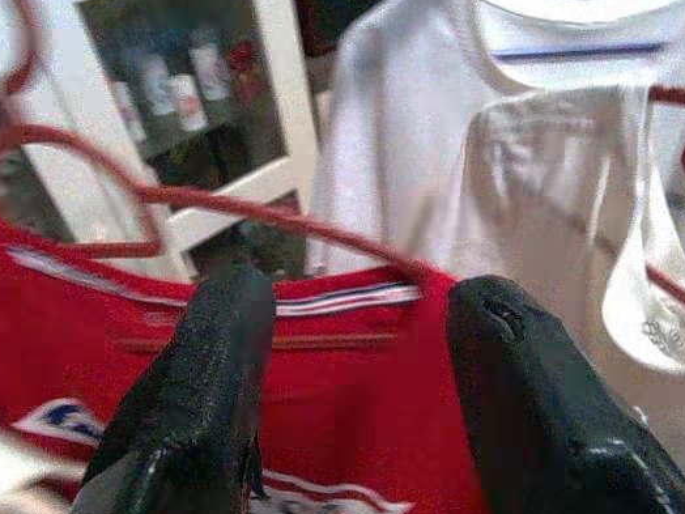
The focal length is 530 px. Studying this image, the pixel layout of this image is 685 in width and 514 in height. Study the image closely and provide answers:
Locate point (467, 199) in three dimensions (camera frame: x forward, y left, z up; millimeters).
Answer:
(461, -106, 49)

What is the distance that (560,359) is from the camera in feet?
0.230

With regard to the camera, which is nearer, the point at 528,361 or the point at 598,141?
the point at 528,361

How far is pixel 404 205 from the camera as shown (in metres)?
0.464

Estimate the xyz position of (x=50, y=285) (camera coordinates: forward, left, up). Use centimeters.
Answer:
(20.9, 11.8, -1.2)

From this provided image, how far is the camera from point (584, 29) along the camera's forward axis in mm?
366

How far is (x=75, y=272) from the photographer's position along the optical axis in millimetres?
206

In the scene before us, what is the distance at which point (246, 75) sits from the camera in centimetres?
85.7

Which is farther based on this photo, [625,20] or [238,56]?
[238,56]

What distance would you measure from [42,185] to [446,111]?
1.651 ft

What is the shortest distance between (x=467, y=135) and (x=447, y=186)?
0.152ft

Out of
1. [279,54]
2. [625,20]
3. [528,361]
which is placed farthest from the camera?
[279,54]

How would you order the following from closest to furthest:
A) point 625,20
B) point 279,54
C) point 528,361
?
point 528,361 < point 625,20 < point 279,54

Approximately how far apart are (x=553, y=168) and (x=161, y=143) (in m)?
0.570

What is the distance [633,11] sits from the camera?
1.169 feet

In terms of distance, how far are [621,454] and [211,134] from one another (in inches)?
34.04

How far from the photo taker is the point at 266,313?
88 millimetres

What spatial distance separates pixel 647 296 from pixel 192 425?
1.623 ft

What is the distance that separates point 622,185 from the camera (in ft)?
1.388

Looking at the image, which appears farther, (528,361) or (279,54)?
(279,54)

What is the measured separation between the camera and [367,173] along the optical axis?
444 mm

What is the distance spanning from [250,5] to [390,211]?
1.630 feet

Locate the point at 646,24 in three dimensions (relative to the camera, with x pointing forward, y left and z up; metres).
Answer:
(0.360, -0.200, 0.154)
